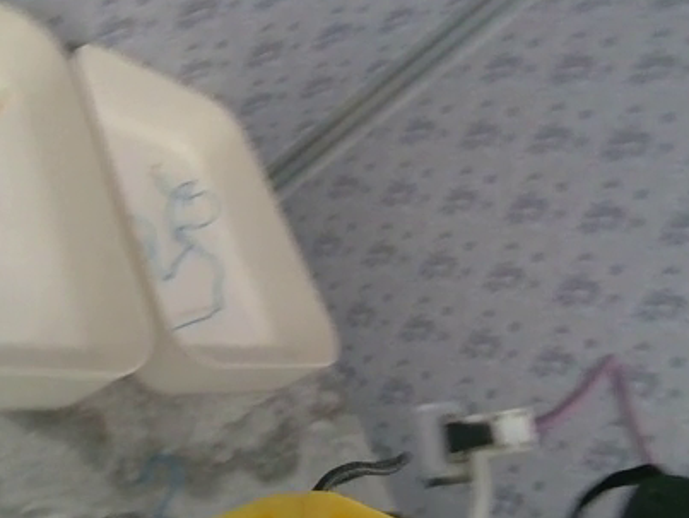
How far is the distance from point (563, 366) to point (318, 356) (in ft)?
0.945

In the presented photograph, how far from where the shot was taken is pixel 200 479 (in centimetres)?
55.8

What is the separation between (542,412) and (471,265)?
0.641 feet

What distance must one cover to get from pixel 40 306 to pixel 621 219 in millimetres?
614

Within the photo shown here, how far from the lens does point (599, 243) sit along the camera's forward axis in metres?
0.784

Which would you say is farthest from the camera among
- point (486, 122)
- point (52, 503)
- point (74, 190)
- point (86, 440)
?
point (486, 122)

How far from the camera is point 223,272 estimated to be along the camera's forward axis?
0.755 metres

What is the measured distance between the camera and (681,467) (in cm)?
71.2

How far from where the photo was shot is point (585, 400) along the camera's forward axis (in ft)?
2.516

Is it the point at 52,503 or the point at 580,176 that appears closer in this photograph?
the point at 52,503

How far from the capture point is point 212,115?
813mm

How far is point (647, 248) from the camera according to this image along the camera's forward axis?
0.758 meters

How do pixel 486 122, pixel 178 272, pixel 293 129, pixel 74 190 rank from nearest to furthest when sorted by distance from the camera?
pixel 74 190
pixel 178 272
pixel 486 122
pixel 293 129

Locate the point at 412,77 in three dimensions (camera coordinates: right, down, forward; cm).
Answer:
(9.0, -24.3, 91.9)

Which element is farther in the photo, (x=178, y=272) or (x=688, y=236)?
(x=688, y=236)

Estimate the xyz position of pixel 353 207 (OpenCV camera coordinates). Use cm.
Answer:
(1.0, -7.2, 95.5)

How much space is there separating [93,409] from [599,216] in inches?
23.00

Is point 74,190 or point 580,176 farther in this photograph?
point 580,176

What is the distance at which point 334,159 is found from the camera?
3.212 feet

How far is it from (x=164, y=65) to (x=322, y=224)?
0.336m

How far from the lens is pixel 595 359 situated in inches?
30.24

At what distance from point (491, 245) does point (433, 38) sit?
28.1 cm

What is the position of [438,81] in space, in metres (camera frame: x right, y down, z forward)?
(0.123, -0.236, 0.913)
